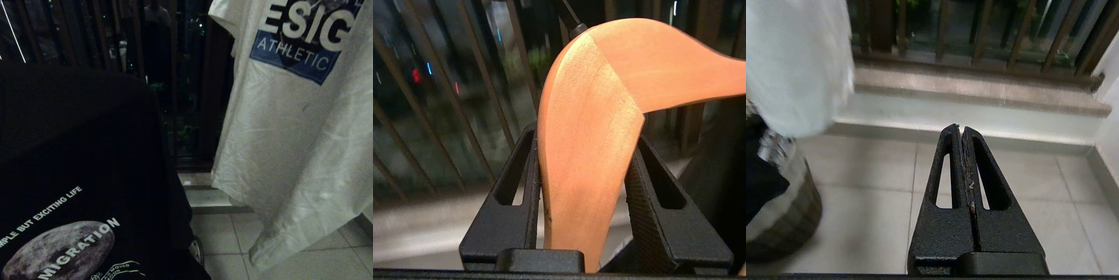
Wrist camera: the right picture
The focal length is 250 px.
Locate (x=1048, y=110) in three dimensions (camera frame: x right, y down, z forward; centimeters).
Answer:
(40.4, -10.1, 86.1)

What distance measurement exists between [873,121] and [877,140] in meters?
0.089

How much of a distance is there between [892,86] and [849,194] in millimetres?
391

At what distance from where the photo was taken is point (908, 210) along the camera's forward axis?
83.7cm

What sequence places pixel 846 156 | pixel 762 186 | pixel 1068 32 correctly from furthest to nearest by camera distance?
pixel 846 156 > pixel 1068 32 > pixel 762 186

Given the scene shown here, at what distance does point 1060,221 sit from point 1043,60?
57.0cm

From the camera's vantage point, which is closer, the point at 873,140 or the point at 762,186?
the point at 762,186

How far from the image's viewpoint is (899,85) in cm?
84.2

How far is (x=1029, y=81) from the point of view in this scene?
886 mm

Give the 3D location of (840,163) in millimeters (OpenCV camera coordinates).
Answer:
(-342, 89, 942)

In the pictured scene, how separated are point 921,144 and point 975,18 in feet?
1.662

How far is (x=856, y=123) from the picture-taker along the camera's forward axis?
98.2 cm

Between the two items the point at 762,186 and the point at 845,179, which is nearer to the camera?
the point at 762,186

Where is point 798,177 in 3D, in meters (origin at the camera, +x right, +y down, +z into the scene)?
(-0.301, 0.084, 0.572)

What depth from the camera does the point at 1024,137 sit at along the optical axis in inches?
39.16

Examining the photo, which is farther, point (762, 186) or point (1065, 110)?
point (1065, 110)

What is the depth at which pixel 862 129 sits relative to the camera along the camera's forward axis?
39.52 inches

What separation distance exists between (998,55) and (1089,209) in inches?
25.30

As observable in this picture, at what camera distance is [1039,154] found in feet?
3.413

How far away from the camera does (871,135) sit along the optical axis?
3.365ft

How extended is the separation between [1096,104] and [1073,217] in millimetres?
401

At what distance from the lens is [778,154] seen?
2.044ft

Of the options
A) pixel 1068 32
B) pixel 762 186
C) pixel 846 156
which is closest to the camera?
pixel 762 186
